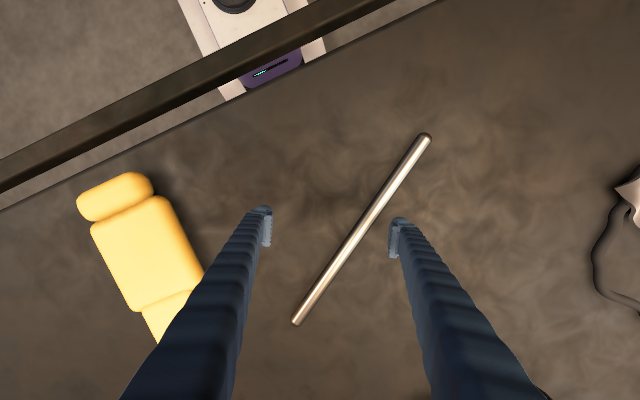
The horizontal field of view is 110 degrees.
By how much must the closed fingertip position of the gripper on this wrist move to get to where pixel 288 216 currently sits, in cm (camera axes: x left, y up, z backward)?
(6.3, 1.2, -6.2)

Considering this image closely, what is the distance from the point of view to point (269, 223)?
26.4 centimetres

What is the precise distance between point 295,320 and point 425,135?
0.338 metres

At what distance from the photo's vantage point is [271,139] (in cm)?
35.1

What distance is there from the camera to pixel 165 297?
1.148 feet

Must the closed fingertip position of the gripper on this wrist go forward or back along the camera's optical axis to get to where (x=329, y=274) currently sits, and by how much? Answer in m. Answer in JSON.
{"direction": "forward", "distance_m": 0.047}

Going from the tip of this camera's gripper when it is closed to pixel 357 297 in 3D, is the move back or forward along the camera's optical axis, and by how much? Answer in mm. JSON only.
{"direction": "forward", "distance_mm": 71}

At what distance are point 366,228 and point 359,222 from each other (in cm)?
1.3

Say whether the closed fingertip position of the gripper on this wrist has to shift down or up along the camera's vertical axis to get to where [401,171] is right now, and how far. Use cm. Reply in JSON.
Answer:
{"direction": "up", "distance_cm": 7.9}

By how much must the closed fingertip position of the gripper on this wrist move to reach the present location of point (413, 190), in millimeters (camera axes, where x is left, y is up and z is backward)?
(-130, 53, -50)

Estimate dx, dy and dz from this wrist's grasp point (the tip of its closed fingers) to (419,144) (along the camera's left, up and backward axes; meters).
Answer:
(-0.127, 0.117, -0.022)

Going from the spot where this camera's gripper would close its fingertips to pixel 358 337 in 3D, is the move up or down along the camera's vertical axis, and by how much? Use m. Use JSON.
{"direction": "down", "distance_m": 0.190}

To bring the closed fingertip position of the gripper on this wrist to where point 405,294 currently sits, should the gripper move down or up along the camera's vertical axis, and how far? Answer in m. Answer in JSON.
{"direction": "down", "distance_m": 0.114}

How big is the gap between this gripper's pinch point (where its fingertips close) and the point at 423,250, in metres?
0.135

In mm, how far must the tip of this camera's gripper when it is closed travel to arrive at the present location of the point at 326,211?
62

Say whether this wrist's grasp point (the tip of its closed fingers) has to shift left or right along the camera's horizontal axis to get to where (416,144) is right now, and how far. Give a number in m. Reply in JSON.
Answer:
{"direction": "right", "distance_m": 0.124}

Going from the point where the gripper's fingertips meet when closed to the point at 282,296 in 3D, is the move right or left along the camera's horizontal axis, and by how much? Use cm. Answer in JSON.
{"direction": "left", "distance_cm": 7.5}

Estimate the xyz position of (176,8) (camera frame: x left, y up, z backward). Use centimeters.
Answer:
(69.1, 92.3, -109.9)

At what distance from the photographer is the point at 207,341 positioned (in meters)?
0.071
